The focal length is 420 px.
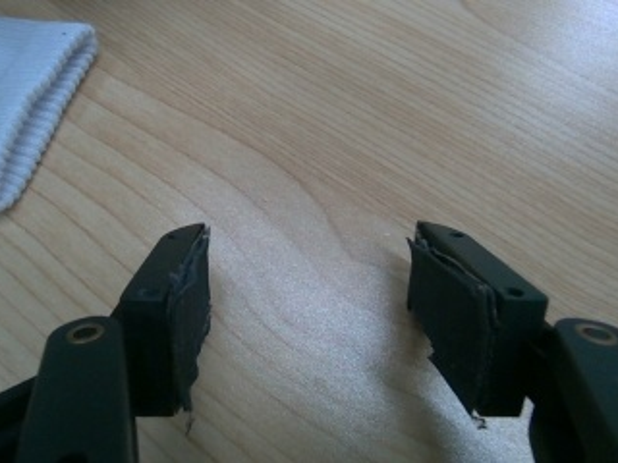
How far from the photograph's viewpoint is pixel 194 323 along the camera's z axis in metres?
0.08

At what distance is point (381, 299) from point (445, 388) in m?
0.03

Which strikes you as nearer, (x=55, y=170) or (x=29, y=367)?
(x=29, y=367)

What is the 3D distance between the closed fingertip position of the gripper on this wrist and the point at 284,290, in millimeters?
10

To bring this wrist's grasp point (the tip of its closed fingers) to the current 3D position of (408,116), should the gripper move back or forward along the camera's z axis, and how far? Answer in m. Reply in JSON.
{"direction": "forward", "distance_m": 0.027}

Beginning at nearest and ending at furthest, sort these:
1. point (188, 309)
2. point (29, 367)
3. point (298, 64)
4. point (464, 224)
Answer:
point (188, 309), point (29, 367), point (464, 224), point (298, 64)

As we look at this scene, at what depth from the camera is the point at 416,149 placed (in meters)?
0.13

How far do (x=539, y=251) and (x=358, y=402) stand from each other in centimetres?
6.6

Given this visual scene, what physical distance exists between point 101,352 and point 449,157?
11.3cm

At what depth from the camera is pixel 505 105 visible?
14.3cm

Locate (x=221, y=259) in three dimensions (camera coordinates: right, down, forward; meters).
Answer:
(-0.025, 0.008, 0.116)

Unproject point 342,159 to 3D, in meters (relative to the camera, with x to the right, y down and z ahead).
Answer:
(0.010, -0.022, 0.131)

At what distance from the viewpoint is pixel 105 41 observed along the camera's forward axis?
0.482 ft

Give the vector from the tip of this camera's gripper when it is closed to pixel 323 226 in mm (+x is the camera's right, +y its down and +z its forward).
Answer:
(5, -10, 9)

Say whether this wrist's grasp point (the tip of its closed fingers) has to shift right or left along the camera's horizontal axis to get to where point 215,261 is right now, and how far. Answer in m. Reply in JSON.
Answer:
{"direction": "left", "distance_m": 0.026}

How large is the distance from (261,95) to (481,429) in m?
0.12

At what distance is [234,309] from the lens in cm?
11.1

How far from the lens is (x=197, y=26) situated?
15.2cm

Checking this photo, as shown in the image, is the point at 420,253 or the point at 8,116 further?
the point at 8,116

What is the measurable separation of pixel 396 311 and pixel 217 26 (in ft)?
0.39

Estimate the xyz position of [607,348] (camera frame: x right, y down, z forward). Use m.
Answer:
(0.043, 0.017, 0.064)

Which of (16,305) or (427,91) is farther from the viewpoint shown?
(427,91)

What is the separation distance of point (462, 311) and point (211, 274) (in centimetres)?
6.6

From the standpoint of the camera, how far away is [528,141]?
0.14m

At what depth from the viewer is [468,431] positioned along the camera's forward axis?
4.04 inches

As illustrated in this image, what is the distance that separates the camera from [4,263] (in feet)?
0.37

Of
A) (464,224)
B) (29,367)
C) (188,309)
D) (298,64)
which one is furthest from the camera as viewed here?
(298,64)
